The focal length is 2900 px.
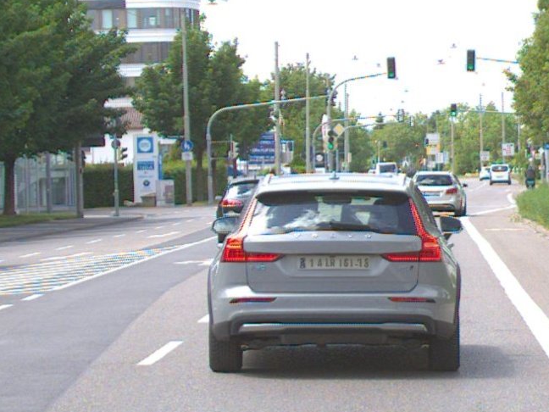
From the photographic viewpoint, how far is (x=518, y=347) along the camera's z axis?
2507cm

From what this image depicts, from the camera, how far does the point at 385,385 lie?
2042 centimetres

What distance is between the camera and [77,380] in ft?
70.6

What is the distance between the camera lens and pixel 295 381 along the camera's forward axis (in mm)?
20870

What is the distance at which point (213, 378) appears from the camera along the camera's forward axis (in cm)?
2132

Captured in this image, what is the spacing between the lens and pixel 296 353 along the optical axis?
2097 cm
